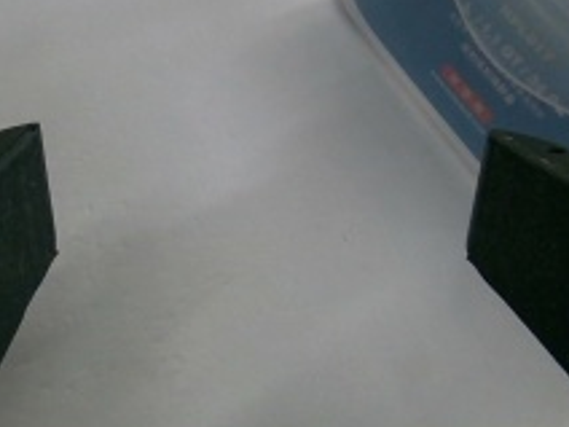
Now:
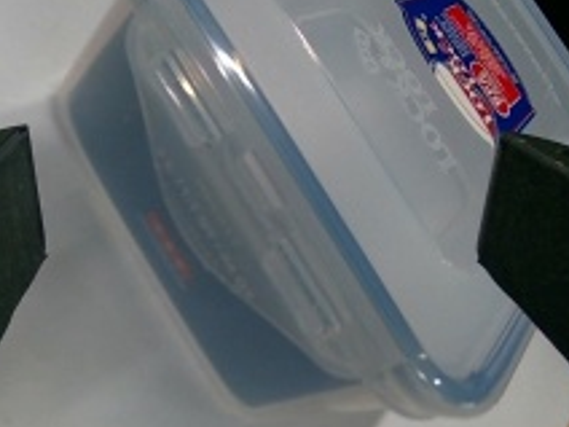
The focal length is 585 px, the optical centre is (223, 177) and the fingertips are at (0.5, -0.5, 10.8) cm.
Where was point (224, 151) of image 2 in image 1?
out of view
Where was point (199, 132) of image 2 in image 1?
out of view
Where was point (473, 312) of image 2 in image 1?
out of view
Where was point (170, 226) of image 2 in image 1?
[469, 72]
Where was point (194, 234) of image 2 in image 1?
[499, 66]
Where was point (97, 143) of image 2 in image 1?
[385, 17]
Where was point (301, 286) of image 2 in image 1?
out of view
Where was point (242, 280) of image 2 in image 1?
[554, 97]
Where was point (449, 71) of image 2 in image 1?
out of view
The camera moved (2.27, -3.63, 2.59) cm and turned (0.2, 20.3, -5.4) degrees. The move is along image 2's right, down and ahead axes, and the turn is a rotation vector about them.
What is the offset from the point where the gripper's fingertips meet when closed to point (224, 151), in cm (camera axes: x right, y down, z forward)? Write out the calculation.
In image 1: out of view, so can't triangulate
Depth ≈ 11.5 cm
Right of the camera = (x - centre x) × depth / focal length = (224 - 223) × 11.5 / 585 = 0.0 cm
Down from the camera = (y - centre y) × depth / focal length = (151 - 177) × 11.5 / 585 = -0.5 cm
From the fingertips = (right, down, depth) - fingertips = (0.0, -0.5, 11.5) - (0.5, -0.5, 10.8) = (-0.5, 0.0, 0.7) cm
Between the fingers? maybe
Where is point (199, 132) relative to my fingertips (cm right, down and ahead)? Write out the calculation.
In image 1: out of view, so can't triangulate
Depth ≈ 11.6 cm
Right of the camera = (x - centre x) × depth / focal length = (199 - 223) × 11.6 / 585 = -0.5 cm
Down from the camera = (y - centre y) × depth / focal length = (132 - 177) × 11.6 / 585 = -0.9 cm
From the fingertips = (right, down, depth) - fingertips = (-0.5, -0.9, 11.6) - (0.5, -0.5, 10.8) = (-1.0, -0.4, 0.8) cm
Between the fingers? maybe
